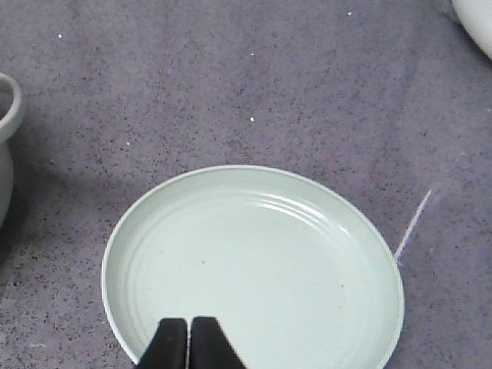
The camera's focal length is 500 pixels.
In this image, is the cream plate at column 257, row 249 less than 15 centimetres from the tips of the fingers?
A: Yes B: No
B

